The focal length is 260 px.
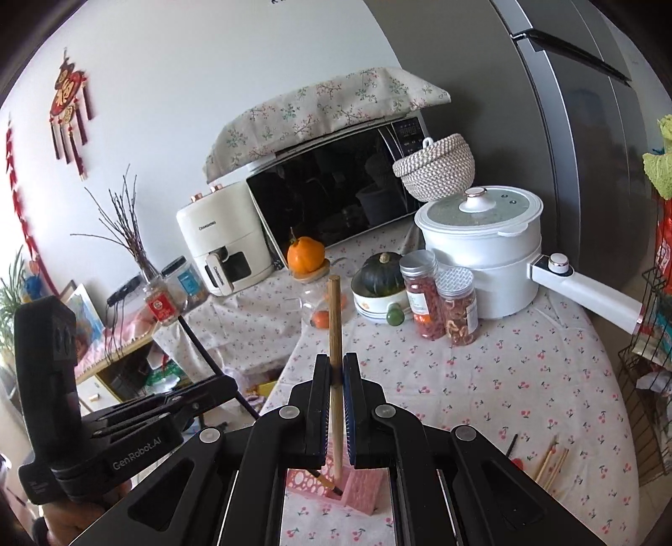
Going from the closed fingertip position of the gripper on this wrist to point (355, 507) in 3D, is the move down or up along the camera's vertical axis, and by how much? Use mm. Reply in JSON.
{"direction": "down", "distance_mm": 170}

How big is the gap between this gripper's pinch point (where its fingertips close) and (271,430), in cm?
6.6

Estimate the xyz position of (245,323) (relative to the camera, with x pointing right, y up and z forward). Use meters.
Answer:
(-0.269, -0.081, 0.719)

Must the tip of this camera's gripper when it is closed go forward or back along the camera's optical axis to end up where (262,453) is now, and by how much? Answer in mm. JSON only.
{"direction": "back", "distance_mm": 73}

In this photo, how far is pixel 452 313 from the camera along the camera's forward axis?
1.171ft

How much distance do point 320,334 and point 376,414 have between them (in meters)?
0.486

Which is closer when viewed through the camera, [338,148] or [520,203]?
[520,203]

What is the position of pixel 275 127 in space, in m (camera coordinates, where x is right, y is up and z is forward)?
(-0.136, 0.363, 0.463)

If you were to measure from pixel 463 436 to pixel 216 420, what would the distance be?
1.033m

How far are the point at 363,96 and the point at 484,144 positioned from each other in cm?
35.6

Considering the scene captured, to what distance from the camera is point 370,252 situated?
0.702 metres

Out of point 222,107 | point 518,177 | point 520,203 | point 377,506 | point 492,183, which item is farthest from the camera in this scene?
point 222,107

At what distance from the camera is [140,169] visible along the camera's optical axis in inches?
26.90

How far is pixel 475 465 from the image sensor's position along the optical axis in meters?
0.051

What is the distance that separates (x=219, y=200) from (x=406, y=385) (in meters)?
0.608

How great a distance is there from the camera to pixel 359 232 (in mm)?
635

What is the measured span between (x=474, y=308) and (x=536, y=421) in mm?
192

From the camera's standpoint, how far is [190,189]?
77.2 centimetres

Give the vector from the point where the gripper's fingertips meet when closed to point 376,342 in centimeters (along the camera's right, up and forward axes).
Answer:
(6.9, -5.1, 34.5)

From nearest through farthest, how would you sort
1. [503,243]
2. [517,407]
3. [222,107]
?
[517,407] < [503,243] < [222,107]

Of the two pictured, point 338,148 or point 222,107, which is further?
point 222,107

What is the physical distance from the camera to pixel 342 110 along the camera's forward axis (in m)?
0.470

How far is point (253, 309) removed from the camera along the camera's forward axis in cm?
71.4

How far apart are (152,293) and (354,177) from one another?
67.7 centimetres

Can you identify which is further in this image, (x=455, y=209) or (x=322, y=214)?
(x=322, y=214)

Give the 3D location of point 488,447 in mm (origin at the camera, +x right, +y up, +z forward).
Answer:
(44, -44, 57)

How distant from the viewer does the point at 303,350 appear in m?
0.532
